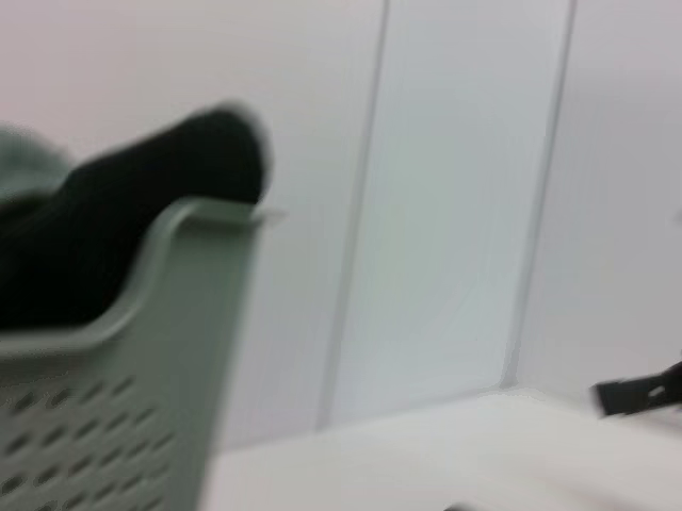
Is it the case that the spot at (x=506, y=215) lies farther from the camera than the spot at (x=298, y=366)?
=> yes
Between the spot at (x=292, y=64) and the spot at (x=488, y=330), which is nearer the lens?
=> Pretty sure it's the spot at (x=292, y=64).
Is the gap between the camera and the spot at (x=255, y=371) smaller than 32 inches?
=> yes
What depth does the camera see the spot at (x=20, y=19) at?
=> Its depth is about 15.0 inches.
How much distance separates the camera from the spot at (x=243, y=88)?
=> Somewhere near 19.4 inches.
